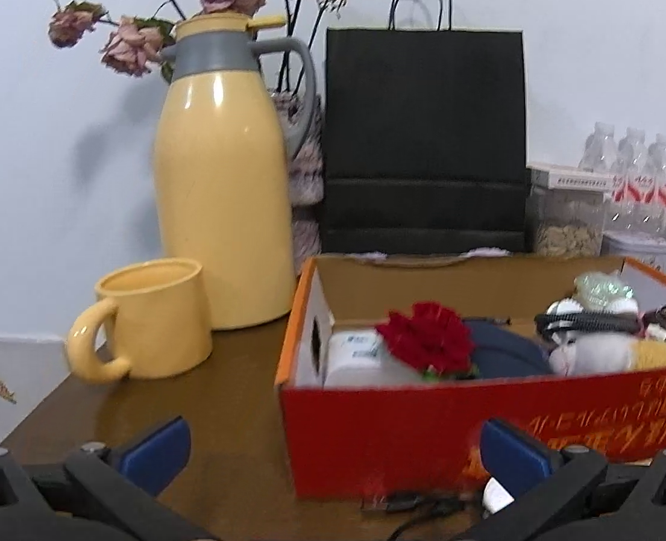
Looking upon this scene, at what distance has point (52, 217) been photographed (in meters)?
0.717

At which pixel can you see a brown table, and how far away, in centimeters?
(240,387), 32.5 centimeters

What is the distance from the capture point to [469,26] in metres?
0.578

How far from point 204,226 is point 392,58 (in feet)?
1.032

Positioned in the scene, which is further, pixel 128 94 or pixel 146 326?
pixel 128 94

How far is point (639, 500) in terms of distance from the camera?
6.2cm

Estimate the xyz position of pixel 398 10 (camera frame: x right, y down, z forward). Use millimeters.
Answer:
(94, -390, 583)

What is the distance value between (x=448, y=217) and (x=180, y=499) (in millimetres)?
451

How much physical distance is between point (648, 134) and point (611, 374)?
0.629 meters

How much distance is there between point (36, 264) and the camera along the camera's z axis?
74.7 centimetres

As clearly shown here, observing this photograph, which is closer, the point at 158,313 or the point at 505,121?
the point at 158,313

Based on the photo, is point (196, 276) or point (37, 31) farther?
point (37, 31)

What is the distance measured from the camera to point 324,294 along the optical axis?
1.350 feet

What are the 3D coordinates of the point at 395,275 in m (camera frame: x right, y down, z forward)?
(0.057, 0.004, 0.406)

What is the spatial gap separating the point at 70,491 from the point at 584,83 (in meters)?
0.759

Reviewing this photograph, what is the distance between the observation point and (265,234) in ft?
1.402

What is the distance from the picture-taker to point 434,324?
23.8 centimetres

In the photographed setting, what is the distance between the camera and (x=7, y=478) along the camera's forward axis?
6.6 cm
